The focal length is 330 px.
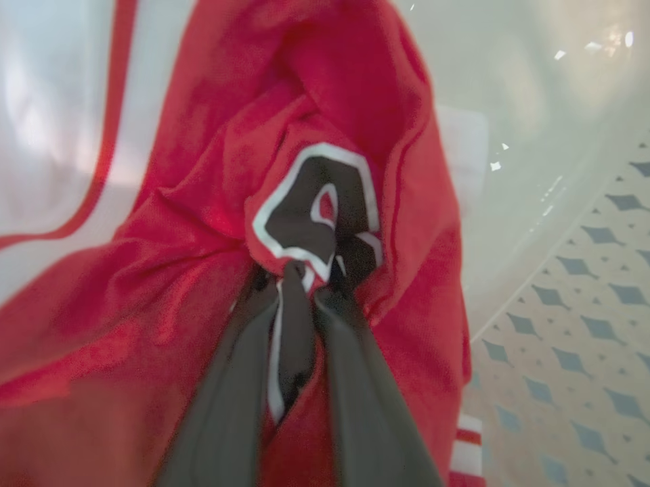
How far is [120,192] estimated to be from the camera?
0.430 ft

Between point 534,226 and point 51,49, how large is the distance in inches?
9.91

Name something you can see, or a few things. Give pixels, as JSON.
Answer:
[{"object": "basket wall", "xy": [632, 270]}, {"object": "red clothing", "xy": [158, 270]}]

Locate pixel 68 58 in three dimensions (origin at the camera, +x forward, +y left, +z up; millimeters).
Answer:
(107, 91, 67)

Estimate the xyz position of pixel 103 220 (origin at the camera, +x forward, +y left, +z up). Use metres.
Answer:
(0.132, 0.096, 0.010)

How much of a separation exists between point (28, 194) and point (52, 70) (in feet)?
0.165

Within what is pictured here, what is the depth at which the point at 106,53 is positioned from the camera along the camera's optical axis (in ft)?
0.366

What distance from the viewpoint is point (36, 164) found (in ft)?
0.382

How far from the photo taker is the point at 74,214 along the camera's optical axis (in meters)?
0.130

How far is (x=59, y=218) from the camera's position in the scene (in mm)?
128

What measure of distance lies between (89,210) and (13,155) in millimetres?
33

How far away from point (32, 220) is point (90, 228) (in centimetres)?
2.4

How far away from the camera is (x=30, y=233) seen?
125 mm

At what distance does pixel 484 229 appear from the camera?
20.3cm

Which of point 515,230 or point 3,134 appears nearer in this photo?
point 3,134

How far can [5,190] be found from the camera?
11.5 cm
